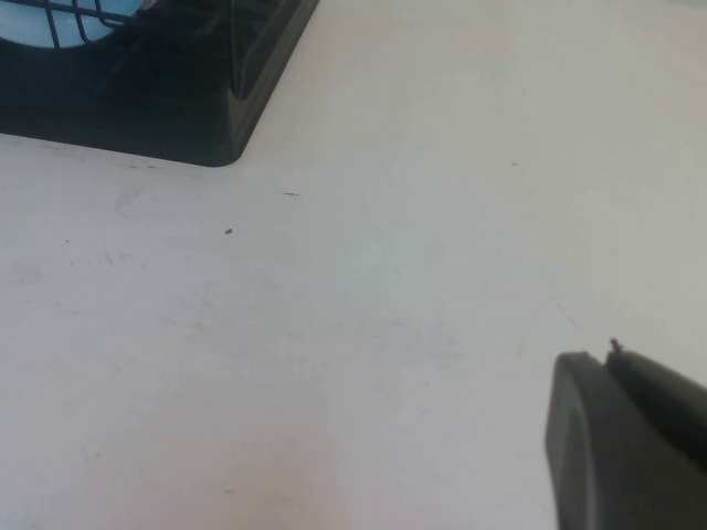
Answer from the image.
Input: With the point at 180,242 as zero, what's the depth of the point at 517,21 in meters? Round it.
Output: about 0.25 meters
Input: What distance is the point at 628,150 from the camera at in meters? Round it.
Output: about 0.43 meters
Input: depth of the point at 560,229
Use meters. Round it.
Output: about 0.36 meters
